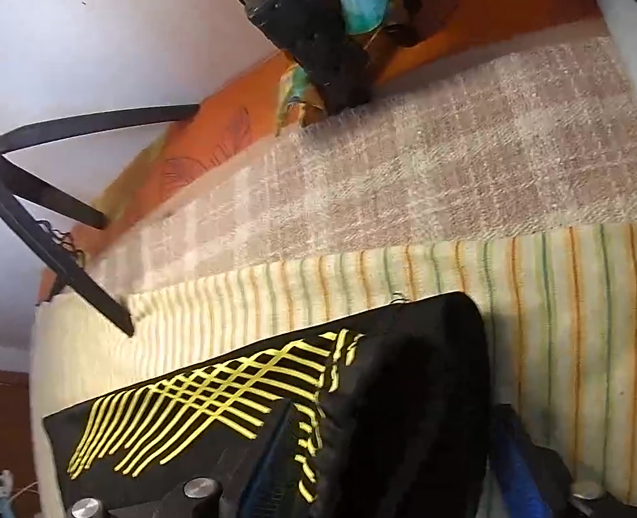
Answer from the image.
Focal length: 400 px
For this image, determine the depth of the point at (68, 184). Answer in a sentence.
It's roughly 36.2cm from the lens.
how far the point at (68, 184) from the point at (454, 110)
Answer in a sentence.
They're about 38.5cm apart.
Please determine whether the point at (454, 110) is closer to the camera than the point at (220, 342).
yes
How far apart are the point at (278, 139) and the point at (220, 342) in real space, point to point? Answer in a sentence.
That's roughly 10.3cm.
Based on this photo, what's the distance between the point at (577, 211) and the point at (229, 509)? Tell me briefly.
Somewhere around 12.4cm.
What's the range from the camera to the point at (229, 509)? Tell me briefly.
7.0cm or so.
Please tell me whether the point at (577, 211) or the point at (278, 139) is farther from the camera. Tell me briefly.
the point at (278, 139)
